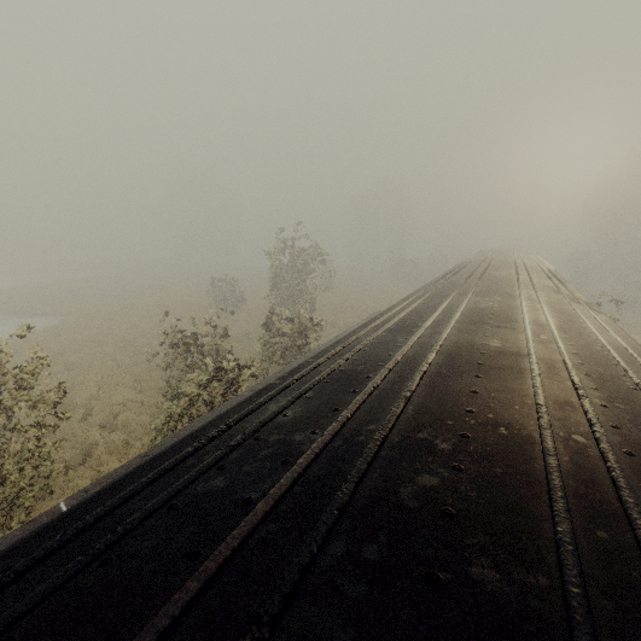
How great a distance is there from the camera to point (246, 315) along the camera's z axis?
3024 cm

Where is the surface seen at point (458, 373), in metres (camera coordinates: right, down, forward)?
(1.11, 0.43, 3.12)

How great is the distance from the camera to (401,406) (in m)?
2.51

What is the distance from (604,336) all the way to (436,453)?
13.7 ft

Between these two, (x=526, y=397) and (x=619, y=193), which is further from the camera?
(x=619, y=193)

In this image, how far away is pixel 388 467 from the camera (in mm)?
1901

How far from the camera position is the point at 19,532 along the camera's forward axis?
184 cm

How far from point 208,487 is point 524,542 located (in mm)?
1405

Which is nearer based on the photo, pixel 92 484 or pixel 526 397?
pixel 92 484

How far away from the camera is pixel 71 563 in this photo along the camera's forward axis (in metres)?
1.51

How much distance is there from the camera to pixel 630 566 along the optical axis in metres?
1.39

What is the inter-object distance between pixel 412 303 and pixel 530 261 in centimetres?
1178

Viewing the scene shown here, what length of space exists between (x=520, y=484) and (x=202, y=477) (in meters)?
1.56

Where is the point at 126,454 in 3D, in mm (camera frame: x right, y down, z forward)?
(-5858, 4036, 11848)

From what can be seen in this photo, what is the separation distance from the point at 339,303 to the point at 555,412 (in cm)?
3182

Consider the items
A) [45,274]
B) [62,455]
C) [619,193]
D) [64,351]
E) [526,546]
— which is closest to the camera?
[526,546]

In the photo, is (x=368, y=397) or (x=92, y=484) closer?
(x=92, y=484)

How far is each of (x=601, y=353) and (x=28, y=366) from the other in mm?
9464

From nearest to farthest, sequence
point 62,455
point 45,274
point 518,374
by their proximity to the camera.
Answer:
point 518,374 → point 62,455 → point 45,274

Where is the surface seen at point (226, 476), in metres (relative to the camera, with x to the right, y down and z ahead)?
(-0.48, 0.80, 2.01)

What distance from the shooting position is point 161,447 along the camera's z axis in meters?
2.54
